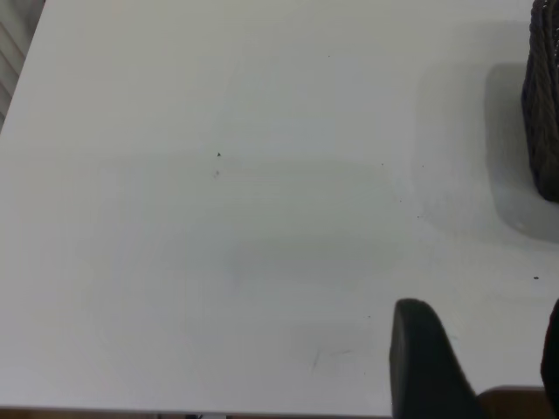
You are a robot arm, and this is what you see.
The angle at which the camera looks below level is 63°.
